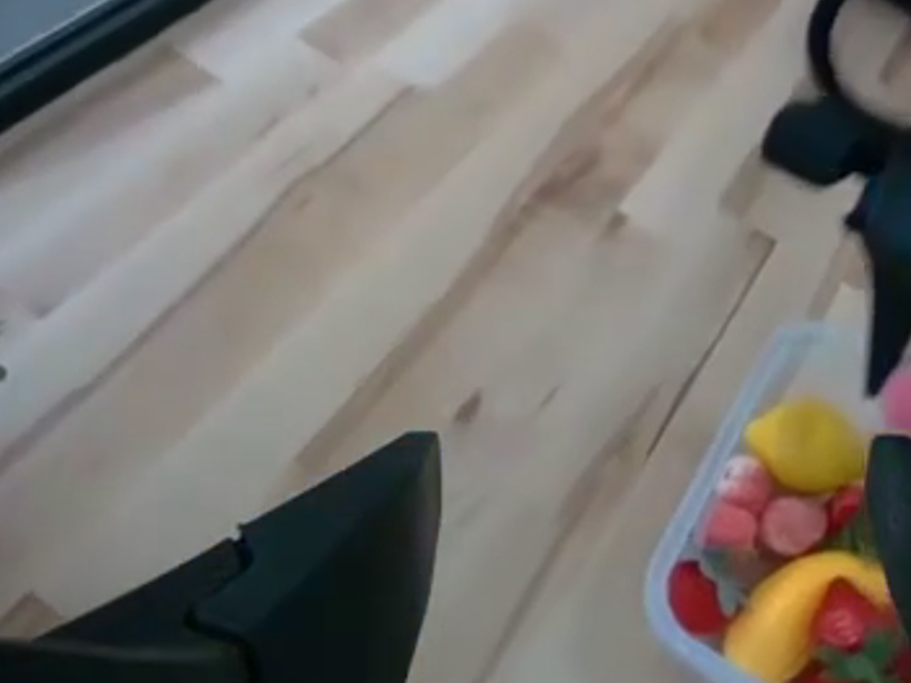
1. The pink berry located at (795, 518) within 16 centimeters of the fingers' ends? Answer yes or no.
no
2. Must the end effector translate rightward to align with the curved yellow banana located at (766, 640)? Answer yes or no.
yes
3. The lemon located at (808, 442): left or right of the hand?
right
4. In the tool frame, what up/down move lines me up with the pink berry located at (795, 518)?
down 15.6 centimeters
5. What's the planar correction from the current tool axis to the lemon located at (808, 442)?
right 9.5 centimeters, down 13.0 centimeters
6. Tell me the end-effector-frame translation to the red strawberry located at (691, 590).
right 3.7 centimeters, down 17.6 centimeters, forward 20.3 centimeters
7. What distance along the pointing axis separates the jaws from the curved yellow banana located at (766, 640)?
18.2 centimeters
